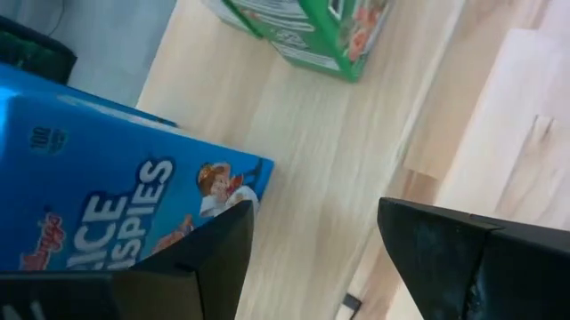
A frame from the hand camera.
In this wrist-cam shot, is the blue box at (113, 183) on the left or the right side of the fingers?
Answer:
Left, as far as I can tell.
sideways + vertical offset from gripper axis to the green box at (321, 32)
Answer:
You'd move 0.3 cm to the right and 6.5 cm up.
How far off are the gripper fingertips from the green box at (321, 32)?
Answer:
My estimate: 6.8 cm.
